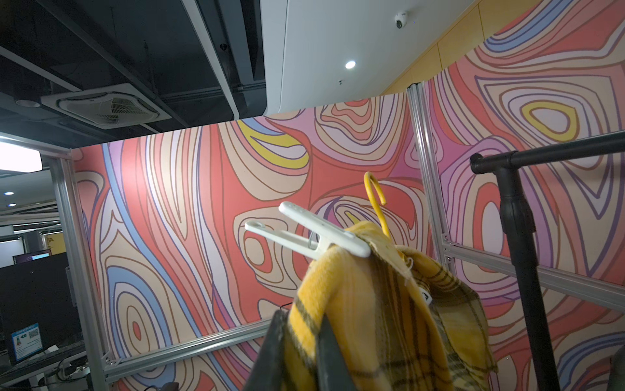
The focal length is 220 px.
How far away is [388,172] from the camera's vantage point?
0.70 m

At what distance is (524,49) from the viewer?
17.21 inches

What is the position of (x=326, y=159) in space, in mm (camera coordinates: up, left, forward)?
(104, -77, 674)

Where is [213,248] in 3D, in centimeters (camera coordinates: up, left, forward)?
(-14.1, 25.3, 62.7)

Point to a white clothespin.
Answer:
(325, 237)

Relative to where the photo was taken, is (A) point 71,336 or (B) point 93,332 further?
(A) point 71,336

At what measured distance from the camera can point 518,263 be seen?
0.982 feet

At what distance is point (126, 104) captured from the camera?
2.46 meters

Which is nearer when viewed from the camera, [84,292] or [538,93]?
[538,93]

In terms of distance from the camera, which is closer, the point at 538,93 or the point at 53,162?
the point at 538,93

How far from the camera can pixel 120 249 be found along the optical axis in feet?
1.95

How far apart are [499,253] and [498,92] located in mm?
366

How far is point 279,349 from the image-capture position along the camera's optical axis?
6.2cm

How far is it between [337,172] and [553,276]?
50.5 centimetres

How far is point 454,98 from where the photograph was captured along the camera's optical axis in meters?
0.59

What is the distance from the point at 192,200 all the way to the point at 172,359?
0.40 metres

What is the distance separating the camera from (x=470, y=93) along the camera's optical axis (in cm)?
55.0

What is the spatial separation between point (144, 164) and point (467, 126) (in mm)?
874
